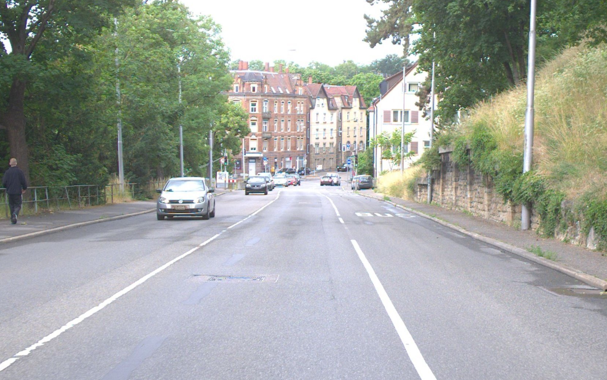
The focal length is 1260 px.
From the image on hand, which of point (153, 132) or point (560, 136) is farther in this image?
point (153, 132)

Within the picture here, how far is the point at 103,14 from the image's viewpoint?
143ft

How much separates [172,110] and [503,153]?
33514 mm

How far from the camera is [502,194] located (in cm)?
4057

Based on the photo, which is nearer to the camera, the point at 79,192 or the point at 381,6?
the point at 79,192

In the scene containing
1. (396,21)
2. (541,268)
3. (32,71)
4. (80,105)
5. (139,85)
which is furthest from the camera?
(396,21)

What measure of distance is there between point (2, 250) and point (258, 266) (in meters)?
6.77

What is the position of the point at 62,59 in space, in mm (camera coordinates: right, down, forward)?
(-8541, -4578, 44745)

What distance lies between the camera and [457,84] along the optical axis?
201 ft

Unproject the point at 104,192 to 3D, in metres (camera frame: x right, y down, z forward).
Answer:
(-8.50, 0.10, 53.93)

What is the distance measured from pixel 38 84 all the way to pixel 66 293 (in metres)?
29.0

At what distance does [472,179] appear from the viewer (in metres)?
49.8

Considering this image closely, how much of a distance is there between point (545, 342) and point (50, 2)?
110 ft

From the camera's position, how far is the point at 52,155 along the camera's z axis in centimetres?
4881

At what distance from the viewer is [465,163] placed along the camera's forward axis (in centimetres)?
5078

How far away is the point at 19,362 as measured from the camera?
9908 mm

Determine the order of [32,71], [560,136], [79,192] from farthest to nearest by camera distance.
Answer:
[79,192], [32,71], [560,136]

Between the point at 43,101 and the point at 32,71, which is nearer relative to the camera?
the point at 32,71

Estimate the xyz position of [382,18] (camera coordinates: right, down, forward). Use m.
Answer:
(4.96, -10.63, 78.75)

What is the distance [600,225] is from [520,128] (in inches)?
537

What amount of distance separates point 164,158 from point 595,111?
3896 cm

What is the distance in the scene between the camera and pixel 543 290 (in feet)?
57.0

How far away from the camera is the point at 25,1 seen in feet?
140
